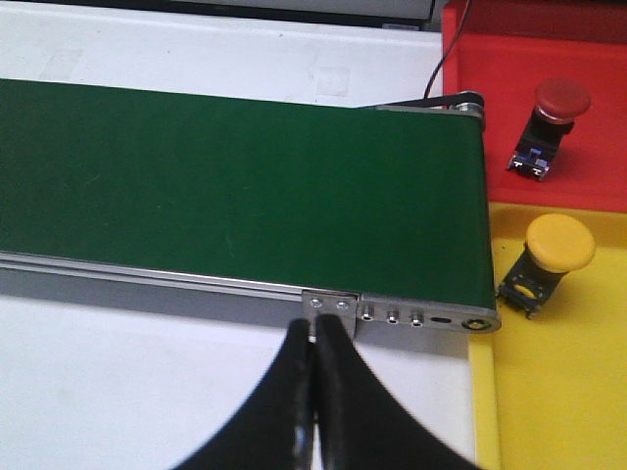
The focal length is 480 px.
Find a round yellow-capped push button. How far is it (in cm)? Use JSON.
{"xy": [560, 244], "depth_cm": 28.4}
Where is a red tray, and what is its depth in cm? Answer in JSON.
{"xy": [502, 64], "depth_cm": 48.3}
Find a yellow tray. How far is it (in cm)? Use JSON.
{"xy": [550, 374], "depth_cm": 31.9}
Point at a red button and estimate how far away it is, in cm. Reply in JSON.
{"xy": [562, 98], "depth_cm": 34.7}
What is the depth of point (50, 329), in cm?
34.8
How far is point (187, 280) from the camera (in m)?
0.290
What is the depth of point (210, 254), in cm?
29.4
